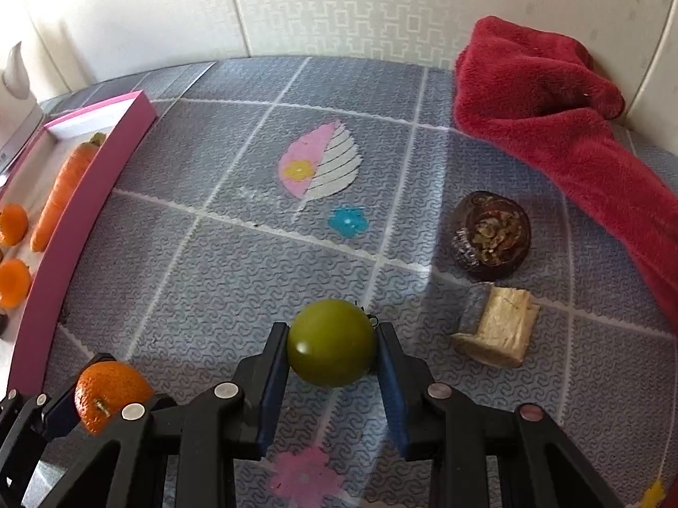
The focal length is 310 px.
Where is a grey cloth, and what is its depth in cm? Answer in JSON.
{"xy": [200, 249], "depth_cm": 15.9}
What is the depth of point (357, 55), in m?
0.251
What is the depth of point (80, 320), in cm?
14.3
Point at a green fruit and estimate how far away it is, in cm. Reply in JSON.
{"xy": [331, 338], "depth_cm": 10.2}
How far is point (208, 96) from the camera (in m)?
0.236
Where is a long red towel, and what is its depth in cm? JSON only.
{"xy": [530, 95], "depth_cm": 13.4}
